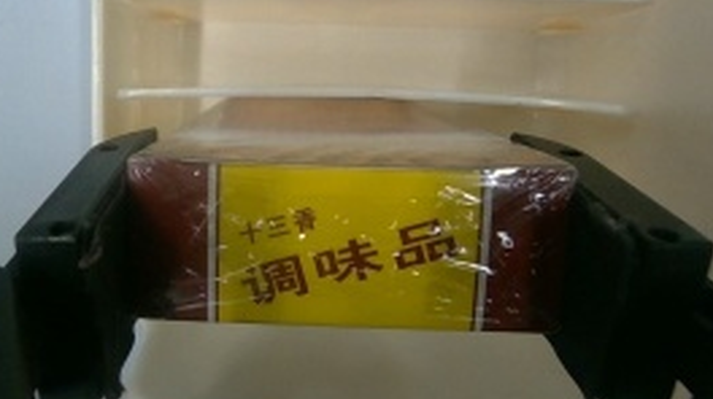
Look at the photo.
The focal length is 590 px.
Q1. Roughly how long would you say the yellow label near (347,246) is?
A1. Around 3.1 centimeters

